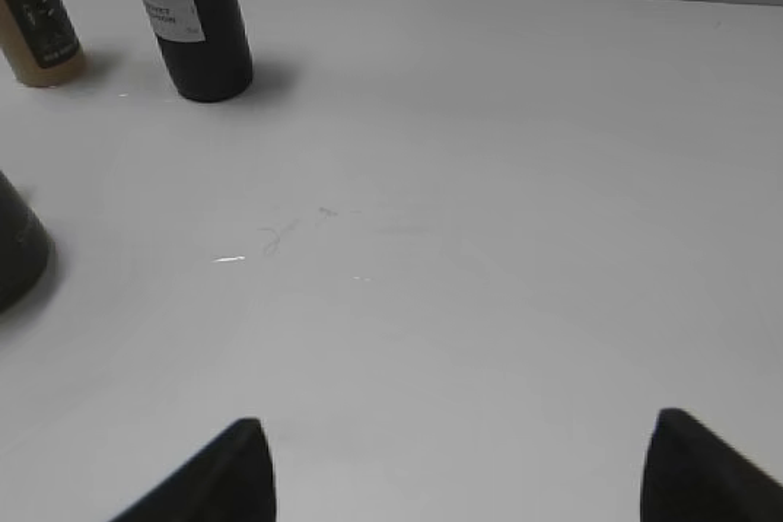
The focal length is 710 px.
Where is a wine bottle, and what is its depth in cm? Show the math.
Position in the image: (200, 45)
Edges: (163, 54), (245, 33)
Span in the image = sqrt((245 - 163)^2 + (54 - 33)^2) = 85 px
True span ≈ 5.7 cm
Distance from the camera = focal length * true span / span in the image = 710 * 5.7 / 85 = 47.6 cm
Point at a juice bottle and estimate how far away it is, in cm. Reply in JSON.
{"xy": [41, 41], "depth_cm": 50.8}
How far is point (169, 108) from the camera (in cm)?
51.5
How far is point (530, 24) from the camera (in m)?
0.589
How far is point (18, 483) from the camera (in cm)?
33.5
